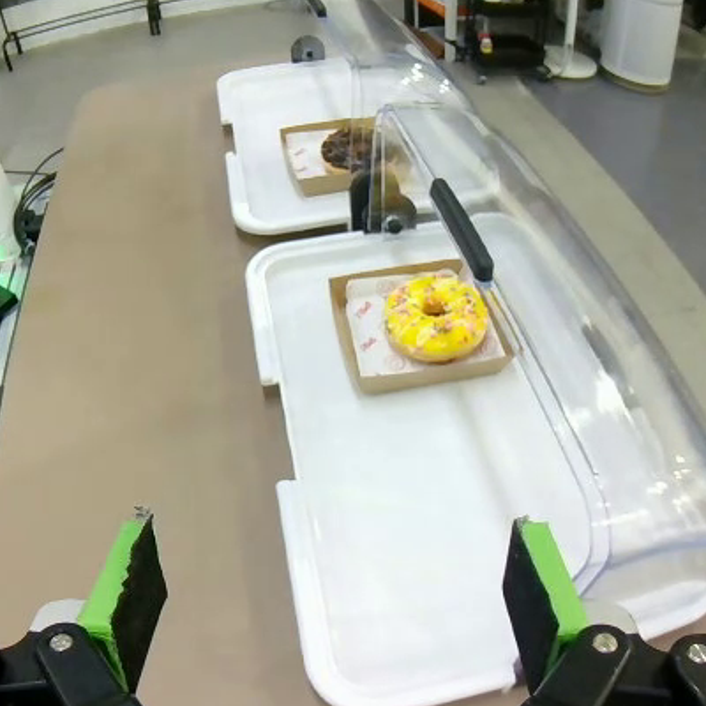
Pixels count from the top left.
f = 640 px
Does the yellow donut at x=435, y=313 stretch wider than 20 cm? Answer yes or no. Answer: no
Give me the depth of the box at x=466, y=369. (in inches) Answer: Relative to the camera, the box at x=466, y=369 sits at a depth of 20.9 in.
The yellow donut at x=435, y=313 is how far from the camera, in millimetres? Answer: The camera is separated from the yellow donut at x=435, y=313 by 564 mm.
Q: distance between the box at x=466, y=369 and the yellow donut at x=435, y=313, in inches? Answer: The distance from the box at x=466, y=369 to the yellow donut at x=435, y=313 is 2.5 in.
